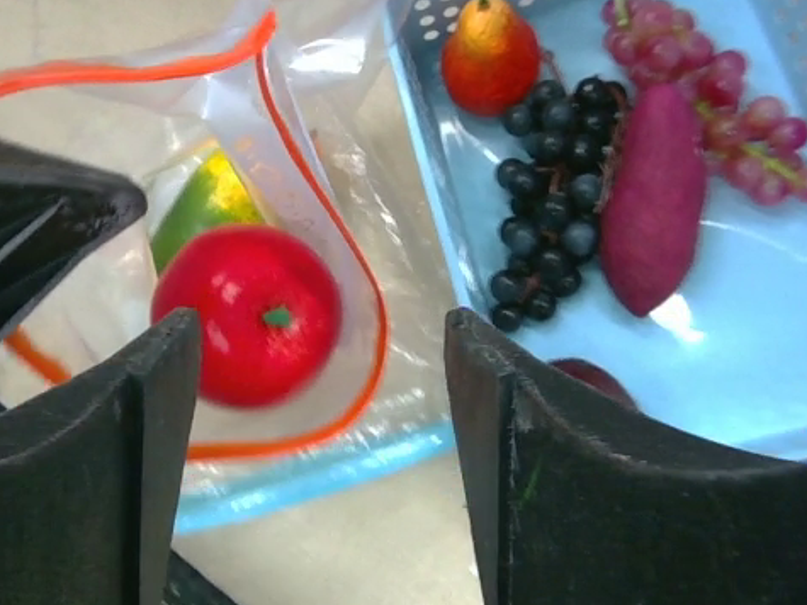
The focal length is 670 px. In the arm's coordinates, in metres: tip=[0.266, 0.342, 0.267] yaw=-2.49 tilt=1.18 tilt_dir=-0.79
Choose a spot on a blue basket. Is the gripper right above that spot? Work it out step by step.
Blue basket: at (744, 362)
Spot straight below the gripper: (461, 391)
Offset right in the image ≈ 0.146 m
Offset up in the image ≈ 0.010 m
Image right, in the arm's axes = (cos(yaw), sin(yaw)) = (cos(-2.49), sin(-2.49)) = (-0.795, -0.606)
Image up, in the arm's axes = (-sin(yaw), cos(yaw)) = (0.606, -0.795)
Move = offset right × image right + offset up × image up = 0.146 × (-0.795, -0.606) + 0.010 × (0.606, -0.795) = (-0.110, -0.096) m
New position = tip + move = (0.266, 0.342) + (-0.110, -0.096) = (0.156, 0.246) m
Distance to move = √((-0.110)² + (-0.096)²) = 0.146 m
Lined up (within 0.02 m)? 0.146 ≥ 0.02, so no
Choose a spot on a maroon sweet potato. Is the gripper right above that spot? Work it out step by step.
Maroon sweet potato: at (653, 204)
Spot straight below the gripper: (461, 391)
Offset right in the image ≈ 0.104 m
Offset up in the image ≈ 0.083 m
Image right, in the arm's axes = (cos(yaw), sin(yaw)) = (cos(-2.49), sin(-2.49)) = (-0.795, -0.606)
Image up, in the arm's axes = (-sin(yaw), cos(yaw)) = (0.606, -0.795)
Move = offset right × image right + offset up × image up = 0.104 × (-0.795, -0.606) + 0.083 × (0.606, -0.795) = (-0.032, -0.129) m
New position = tip + move = (0.266, 0.342) + (-0.032, -0.129) = (0.234, 0.213) m
Distance to move = √((-0.032)² + (-0.129)²) = 0.133 m
Lined up (within 0.02 m)? 0.133 ≥ 0.02, so no
